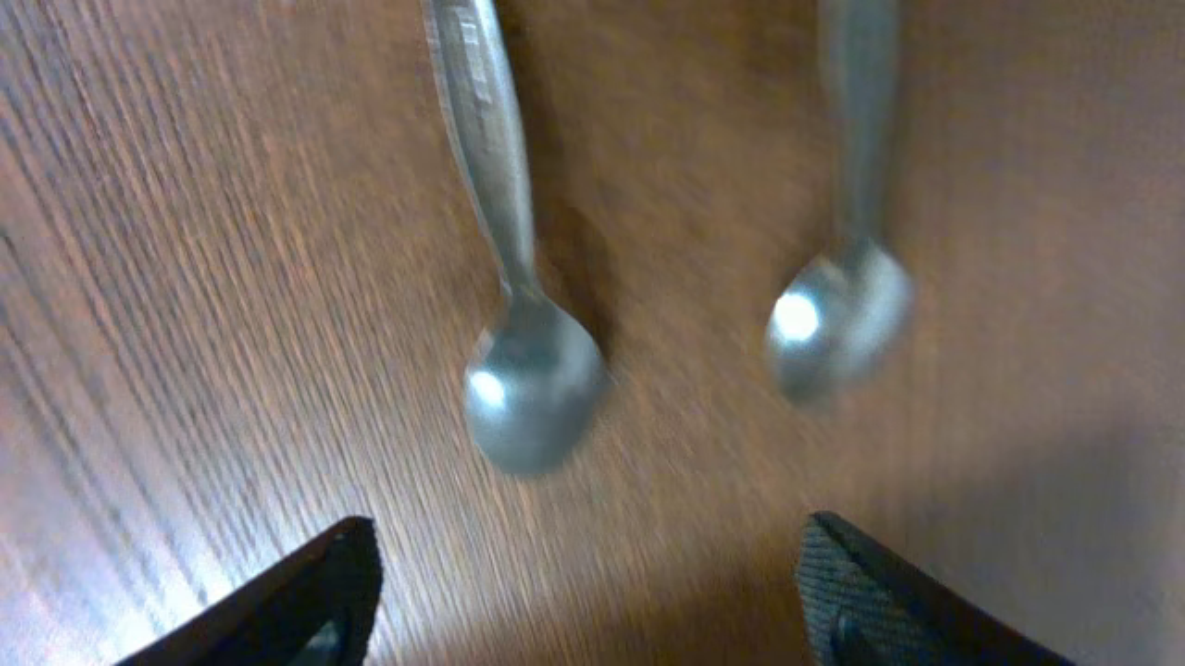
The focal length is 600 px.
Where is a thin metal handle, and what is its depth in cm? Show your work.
Location: (474, 82)
Opposite edges: (454, 151), (523, 136)
Apparent size = √((523 − 454)² + (151 − 136)²) = 71 px
True size ≈ 1.4 cm
Distance = focal length × true size ÷ apparent size = 600 × 1.4 ÷ 71 = 11.8 cm
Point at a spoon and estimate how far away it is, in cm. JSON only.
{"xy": [537, 376], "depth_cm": 12.9}
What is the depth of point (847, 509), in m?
0.155
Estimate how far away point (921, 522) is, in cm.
16.0
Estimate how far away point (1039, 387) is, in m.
0.154
